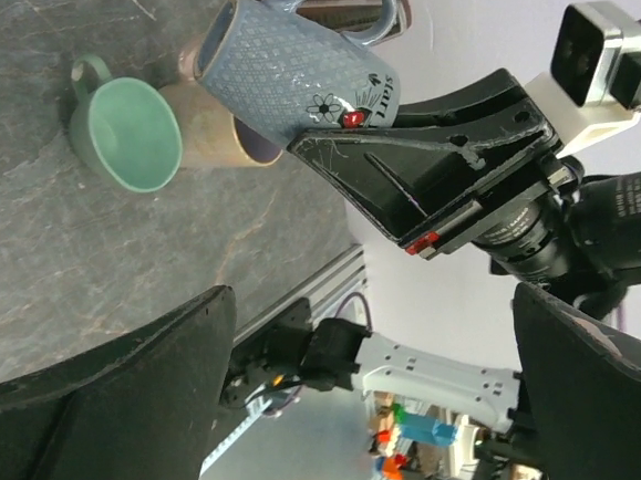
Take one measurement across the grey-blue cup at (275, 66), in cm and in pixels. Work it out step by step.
Physical size ≈ 8.5 cm
Edge pixels: (199, 82), (368, 47)
Apparent size = √((368 - 199)² + (82 - 47)²) = 173 px
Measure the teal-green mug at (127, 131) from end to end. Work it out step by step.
Physical size ≈ 9.2 cm
Edge pixels: (79, 105), (181, 160)
Apparent size = √((181 - 79)² + (160 - 105)²) = 116 px
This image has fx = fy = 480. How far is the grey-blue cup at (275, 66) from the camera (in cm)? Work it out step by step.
Distance = focal length · physical size / apparent size = 480 · 8.5 / 173 = 23.6 cm
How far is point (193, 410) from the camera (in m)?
0.111
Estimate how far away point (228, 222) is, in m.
0.589
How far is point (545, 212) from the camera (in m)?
0.287
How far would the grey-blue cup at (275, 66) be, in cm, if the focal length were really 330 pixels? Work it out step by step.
Distance = focal length · physical size / apparent size = 330 · 8.5 / 173 = 16.2 cm
